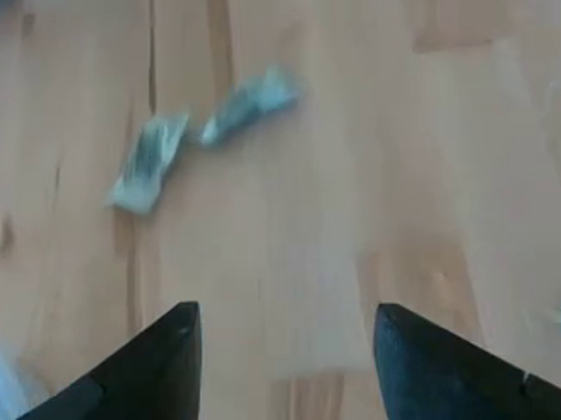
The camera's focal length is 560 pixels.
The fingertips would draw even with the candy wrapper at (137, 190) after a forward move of 15.9 cm.
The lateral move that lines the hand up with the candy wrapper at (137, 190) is 5.9 cm left.
